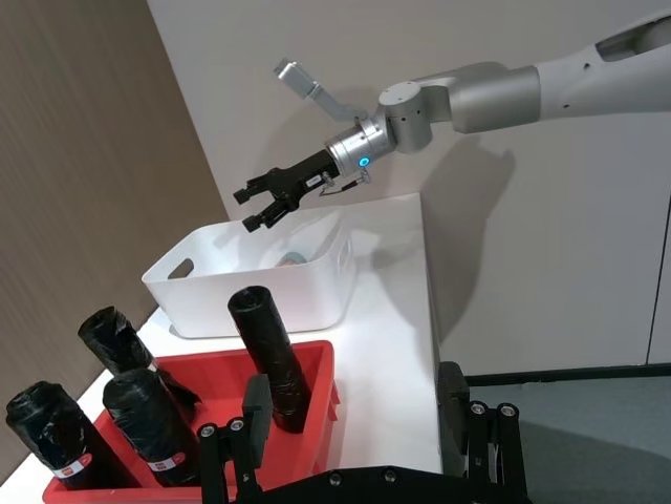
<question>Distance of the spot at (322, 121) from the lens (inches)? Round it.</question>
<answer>38 in</answer>
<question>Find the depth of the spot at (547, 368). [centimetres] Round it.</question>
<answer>121 cm</answer>
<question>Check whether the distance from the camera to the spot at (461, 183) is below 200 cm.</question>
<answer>yes</answer>
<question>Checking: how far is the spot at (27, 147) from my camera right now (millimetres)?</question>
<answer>562 mm</answer>
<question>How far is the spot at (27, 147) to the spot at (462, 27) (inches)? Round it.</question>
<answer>31 in</answer>
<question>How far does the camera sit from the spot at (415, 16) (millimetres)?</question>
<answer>838 mm</answer>
